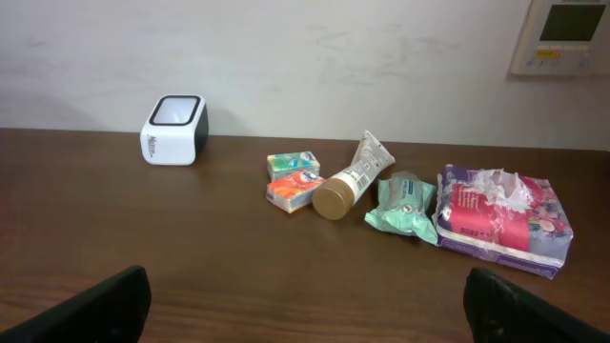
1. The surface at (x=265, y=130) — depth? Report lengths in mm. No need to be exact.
635
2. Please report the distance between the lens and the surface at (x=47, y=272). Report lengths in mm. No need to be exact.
318
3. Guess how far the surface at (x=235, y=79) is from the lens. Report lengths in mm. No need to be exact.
593
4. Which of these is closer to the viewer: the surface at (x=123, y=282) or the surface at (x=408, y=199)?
surface at (x=123, y=282)
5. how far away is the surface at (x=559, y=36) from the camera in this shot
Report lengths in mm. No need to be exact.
507
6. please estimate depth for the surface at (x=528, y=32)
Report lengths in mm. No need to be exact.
509
